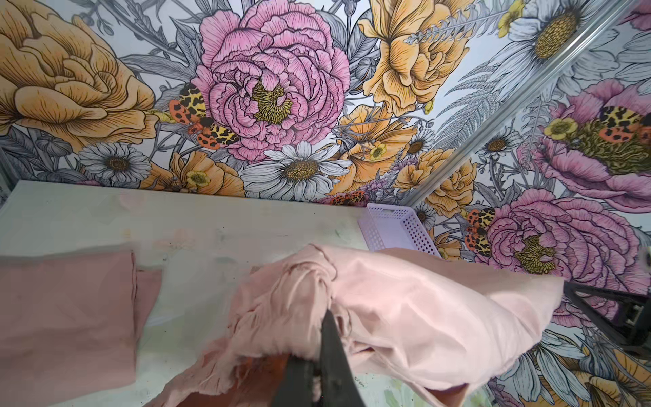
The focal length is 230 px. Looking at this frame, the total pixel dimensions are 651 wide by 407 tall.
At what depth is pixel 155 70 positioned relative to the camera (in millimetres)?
418

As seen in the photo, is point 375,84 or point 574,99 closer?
point 375,84

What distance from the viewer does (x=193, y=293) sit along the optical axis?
49.0 centimetres

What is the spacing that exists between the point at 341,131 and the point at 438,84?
0.925 feet

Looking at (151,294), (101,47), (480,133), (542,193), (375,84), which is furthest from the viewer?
(480,133)

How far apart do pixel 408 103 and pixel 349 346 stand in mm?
651

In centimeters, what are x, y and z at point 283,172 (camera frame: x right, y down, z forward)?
(-10.4, -6.8, 68.9)

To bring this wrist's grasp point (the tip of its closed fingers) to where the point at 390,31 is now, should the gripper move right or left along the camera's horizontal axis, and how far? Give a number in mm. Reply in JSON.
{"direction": "right", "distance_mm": 155}

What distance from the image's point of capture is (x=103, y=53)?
380 mm

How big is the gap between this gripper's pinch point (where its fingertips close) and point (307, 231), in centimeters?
64.3

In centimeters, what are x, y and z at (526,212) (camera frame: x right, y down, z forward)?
(62.9, 4.5, 68.9)

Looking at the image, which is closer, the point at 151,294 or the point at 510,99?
the point at 151,294

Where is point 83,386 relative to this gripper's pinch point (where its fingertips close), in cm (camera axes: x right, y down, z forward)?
(-34.2, 21.0, 24.0)

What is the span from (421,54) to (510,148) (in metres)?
0.45

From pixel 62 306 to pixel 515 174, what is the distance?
111.8 cm

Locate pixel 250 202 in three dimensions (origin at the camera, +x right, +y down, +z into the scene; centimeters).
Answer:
(-20.6, 1.9, 70.2)

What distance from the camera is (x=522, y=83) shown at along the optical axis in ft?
2.28

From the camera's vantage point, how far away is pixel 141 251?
496 millimetres

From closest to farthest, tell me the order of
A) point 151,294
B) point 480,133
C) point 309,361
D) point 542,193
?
point 309,361, point 151,294, point 542,193, point 480,133

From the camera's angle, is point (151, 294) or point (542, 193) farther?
point (542, 193)

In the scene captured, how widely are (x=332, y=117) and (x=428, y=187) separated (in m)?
0.58

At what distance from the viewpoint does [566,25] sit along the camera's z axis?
1.924ft

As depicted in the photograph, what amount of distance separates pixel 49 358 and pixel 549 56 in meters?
1.24

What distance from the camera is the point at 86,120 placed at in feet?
1.47

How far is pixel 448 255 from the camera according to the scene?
88.1 centimetres

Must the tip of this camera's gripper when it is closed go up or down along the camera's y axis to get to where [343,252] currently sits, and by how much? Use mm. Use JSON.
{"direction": "up", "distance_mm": 25}

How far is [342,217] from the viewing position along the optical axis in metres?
0.85
